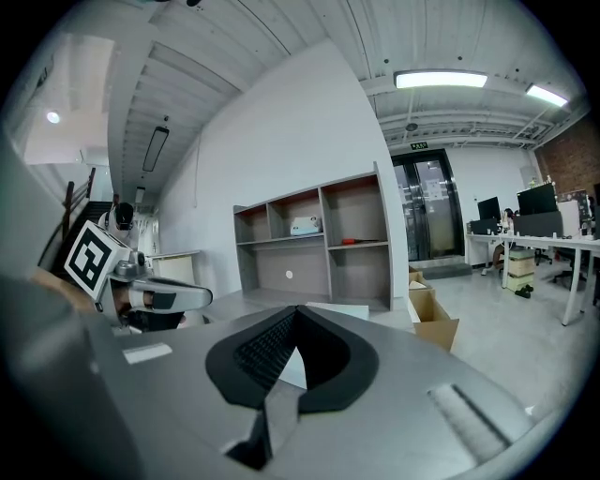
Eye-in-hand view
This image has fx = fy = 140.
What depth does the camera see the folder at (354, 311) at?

43.4 cm

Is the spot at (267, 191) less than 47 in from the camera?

Yes

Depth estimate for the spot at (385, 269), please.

58.6 cm

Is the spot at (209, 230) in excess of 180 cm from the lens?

No

